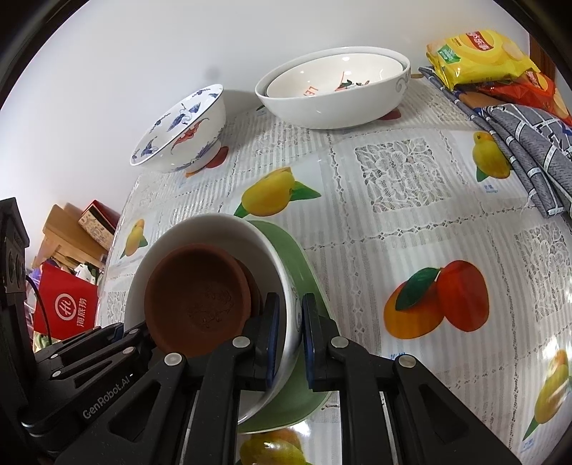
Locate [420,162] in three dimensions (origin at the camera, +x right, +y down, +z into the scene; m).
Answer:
(0.124, -0.078, 0.174)

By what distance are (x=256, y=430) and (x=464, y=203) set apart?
22.3 cm

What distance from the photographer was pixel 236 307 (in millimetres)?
122

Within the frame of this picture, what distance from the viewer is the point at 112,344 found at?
0.082m

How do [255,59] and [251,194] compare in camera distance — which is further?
[255,59]

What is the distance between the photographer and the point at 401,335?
0.123m

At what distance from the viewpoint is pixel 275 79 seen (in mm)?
248

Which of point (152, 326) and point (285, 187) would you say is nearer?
point (152, 326)

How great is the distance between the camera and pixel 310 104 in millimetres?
175

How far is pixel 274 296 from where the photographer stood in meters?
0.106

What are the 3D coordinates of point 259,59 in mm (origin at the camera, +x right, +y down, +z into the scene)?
(-51, -300, 263)

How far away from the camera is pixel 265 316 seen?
0.311ft

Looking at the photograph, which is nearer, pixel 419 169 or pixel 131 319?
pixel 131 319

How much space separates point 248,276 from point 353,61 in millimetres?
333

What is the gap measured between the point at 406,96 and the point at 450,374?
1.075 ft

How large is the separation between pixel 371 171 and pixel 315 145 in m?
0.078

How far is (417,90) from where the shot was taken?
0.229 m

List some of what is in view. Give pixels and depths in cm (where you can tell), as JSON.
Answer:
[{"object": "blue-and-white crane bowl", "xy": [182, 132], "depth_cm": 21.0}, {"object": "red bag", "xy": [68, 308]}, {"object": "green plate", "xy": [300, 258]}, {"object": "white bowl", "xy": [200, 229], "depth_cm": 13.2}]
